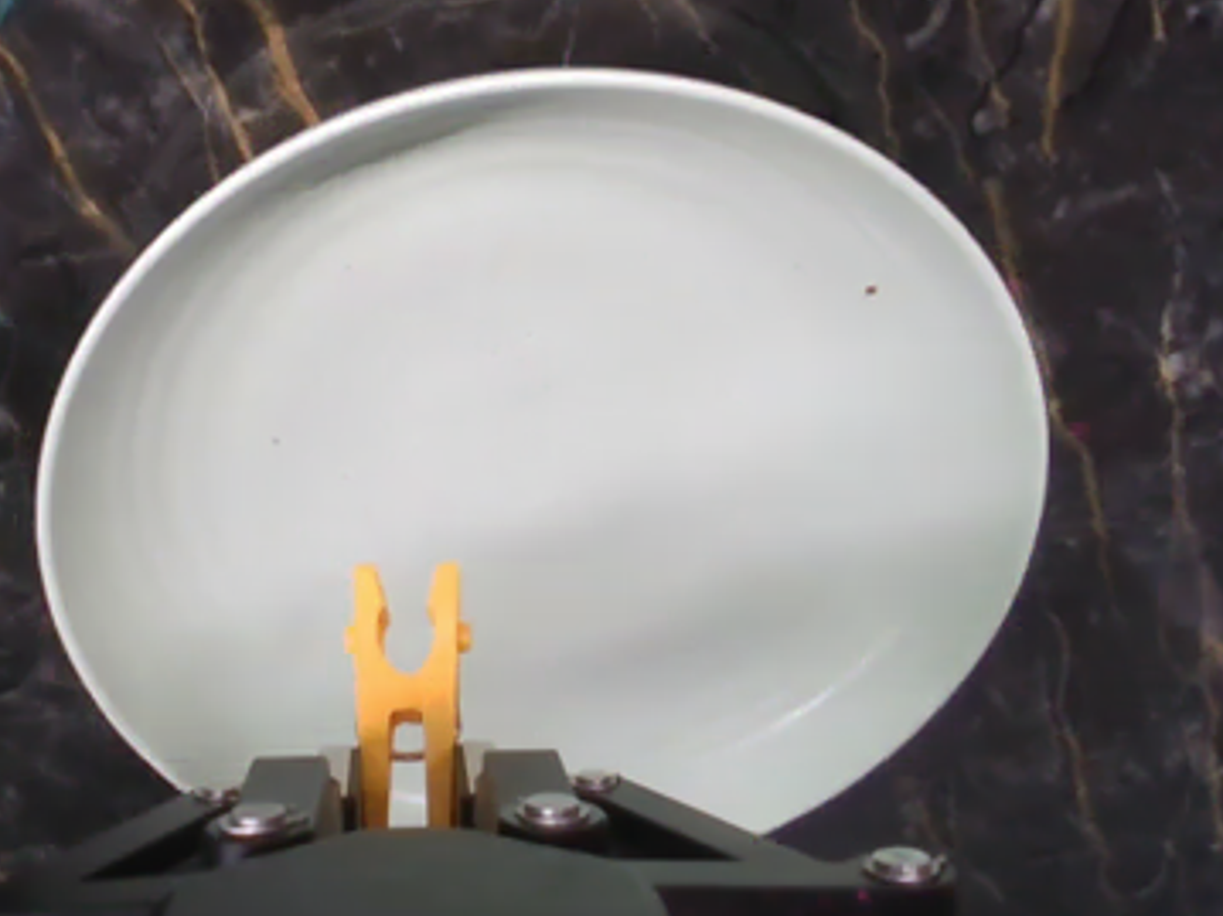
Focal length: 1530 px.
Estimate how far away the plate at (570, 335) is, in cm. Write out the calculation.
True size ~ 19.0 cm
Opposite edges: (55, 401), (1043, 478)
Size in the image = sqrt((1043 - 55)**2 + (478 - 401)**2) = 991 px
Depth = focal length * true size / size in the image = 1530 * 19.0 / 991 = 29.3 cm
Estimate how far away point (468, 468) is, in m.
0.326
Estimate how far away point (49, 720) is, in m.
0.359
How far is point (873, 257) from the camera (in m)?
0.296
